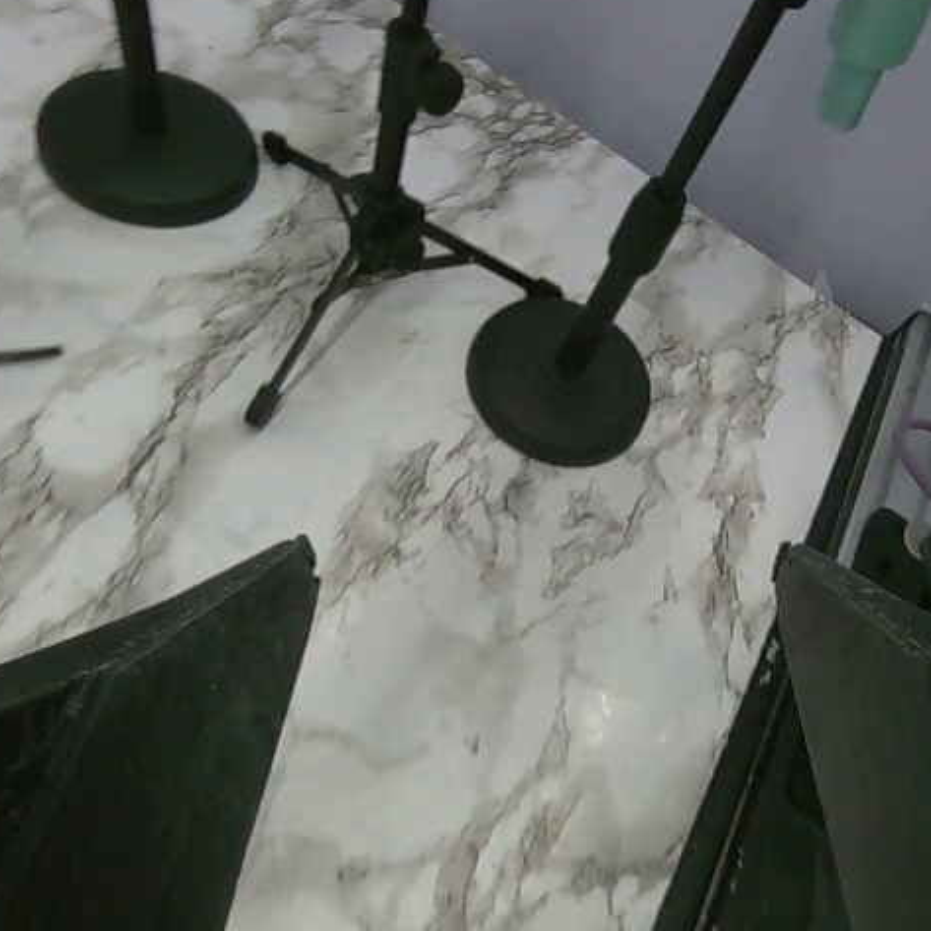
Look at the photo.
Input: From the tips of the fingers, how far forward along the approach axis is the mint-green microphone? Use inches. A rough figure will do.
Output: That'd be 8 inches.
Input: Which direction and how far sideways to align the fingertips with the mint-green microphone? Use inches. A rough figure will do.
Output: 4 inches right, more or less.
